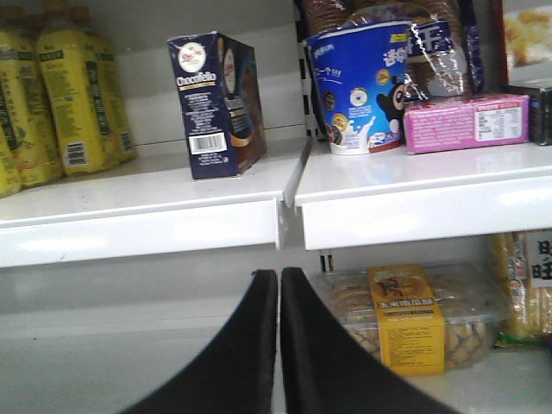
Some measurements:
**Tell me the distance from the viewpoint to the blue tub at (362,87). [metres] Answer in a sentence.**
The blue tub at (362,87) sits 0.364 m from the camera.

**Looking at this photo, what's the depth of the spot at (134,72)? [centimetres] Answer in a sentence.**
The camera is separated from the spot at (134,72) by 62.7 cm.

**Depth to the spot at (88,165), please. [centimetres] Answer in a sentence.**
The z-distance from the camera to the spot at (88,165) is 53.4 cm.

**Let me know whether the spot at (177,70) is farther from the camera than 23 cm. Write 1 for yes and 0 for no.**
1

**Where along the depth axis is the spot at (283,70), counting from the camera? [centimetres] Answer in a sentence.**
In this image, the depth of the spot at (283,70) is roughly 60.0 cm.

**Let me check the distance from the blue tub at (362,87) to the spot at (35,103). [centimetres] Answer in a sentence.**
Taking depth into account, the blue tub at (362,87) and the spot at (35,103) are 38.0 cm apart.

